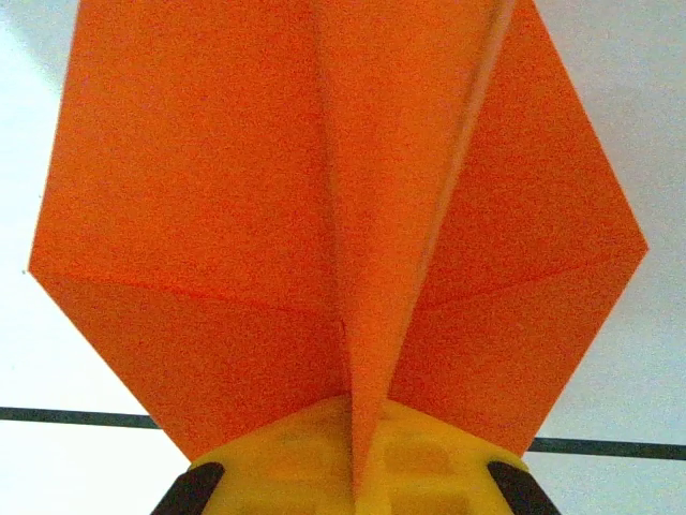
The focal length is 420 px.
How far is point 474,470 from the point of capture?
6.1 centimetres

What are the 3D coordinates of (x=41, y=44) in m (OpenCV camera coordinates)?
(-0.059, -0.042, 0.082)

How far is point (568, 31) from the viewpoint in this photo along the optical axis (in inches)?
2.88

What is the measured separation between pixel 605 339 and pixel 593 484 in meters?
0.037

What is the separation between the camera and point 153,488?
0.111 m

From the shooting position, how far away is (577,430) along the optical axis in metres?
0.095

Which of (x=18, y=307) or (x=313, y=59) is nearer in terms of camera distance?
(x=313, y=59)

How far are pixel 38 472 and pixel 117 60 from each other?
11.0cm

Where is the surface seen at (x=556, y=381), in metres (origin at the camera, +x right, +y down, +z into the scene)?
(0.042, 0.023, 0.082)

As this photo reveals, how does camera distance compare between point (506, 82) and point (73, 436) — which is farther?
point (73, 436)

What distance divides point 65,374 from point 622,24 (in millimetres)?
139

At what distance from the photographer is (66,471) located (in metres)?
0.112

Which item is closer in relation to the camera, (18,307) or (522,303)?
(522,303)

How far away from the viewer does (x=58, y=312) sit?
0.099 metres

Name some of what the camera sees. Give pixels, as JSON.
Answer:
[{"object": "paper", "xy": [269, 182]}]

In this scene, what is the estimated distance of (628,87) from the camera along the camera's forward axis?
2.94 inches

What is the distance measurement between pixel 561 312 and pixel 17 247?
116 mm

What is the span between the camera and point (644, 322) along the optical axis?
0.086 m
